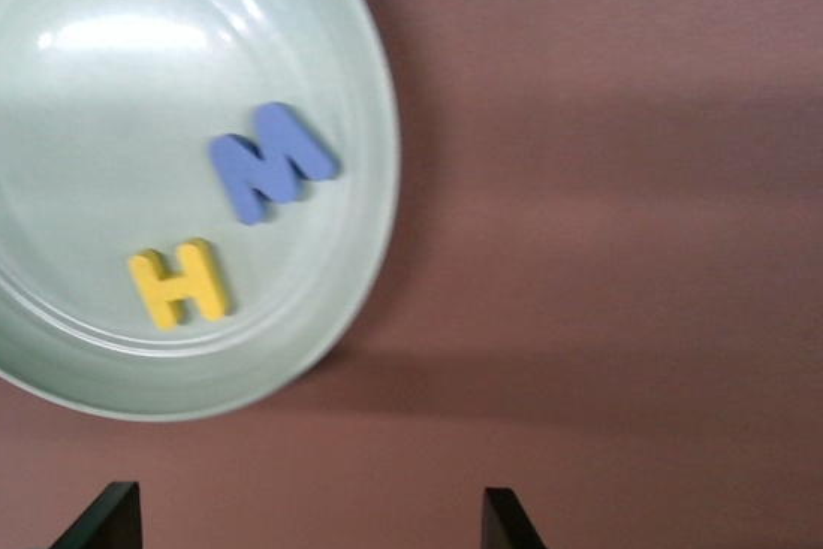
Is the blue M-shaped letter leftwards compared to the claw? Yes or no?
Yes.
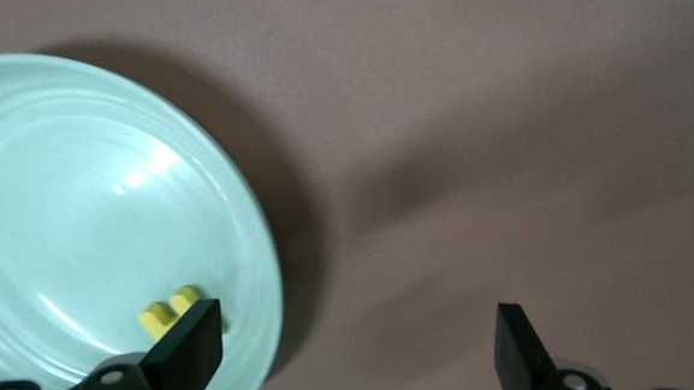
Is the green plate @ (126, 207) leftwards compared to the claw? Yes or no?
Yes.
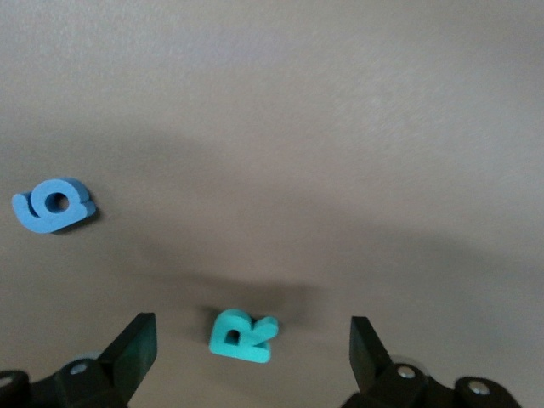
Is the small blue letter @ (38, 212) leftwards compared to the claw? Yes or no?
Yes.
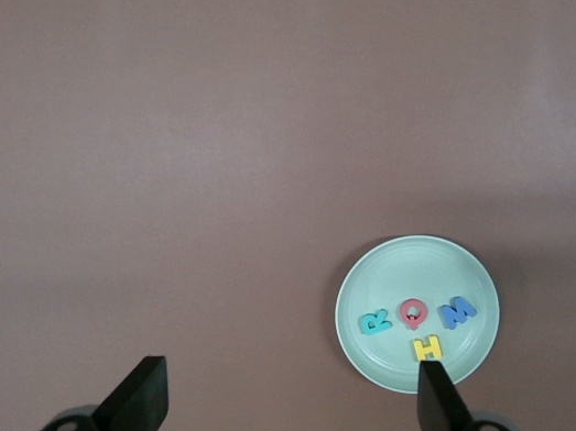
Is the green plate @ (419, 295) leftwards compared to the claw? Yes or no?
No.
